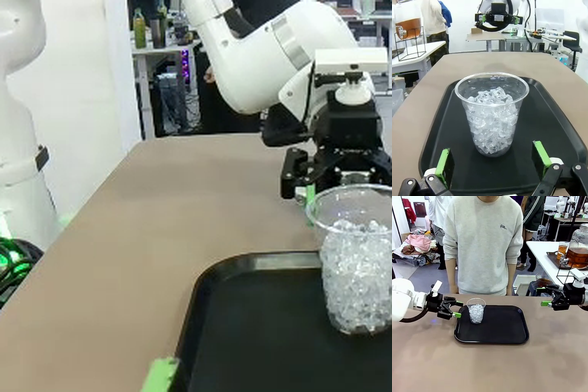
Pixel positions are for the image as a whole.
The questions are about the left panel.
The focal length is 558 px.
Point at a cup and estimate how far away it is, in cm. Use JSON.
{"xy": [363, 256], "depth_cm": 39.0}
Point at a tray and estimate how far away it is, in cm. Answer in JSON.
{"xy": [259, 382], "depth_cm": 39.1}
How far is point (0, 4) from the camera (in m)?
0.711
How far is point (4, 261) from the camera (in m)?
0.763
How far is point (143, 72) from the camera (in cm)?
298.5
